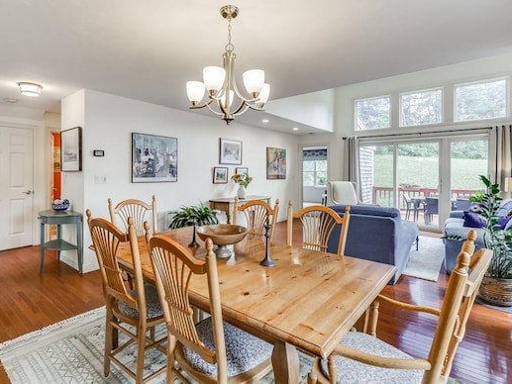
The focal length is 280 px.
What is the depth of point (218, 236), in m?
1.946
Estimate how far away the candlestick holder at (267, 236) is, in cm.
170.8
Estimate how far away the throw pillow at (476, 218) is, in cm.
360.0
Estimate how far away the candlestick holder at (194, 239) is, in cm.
211.3
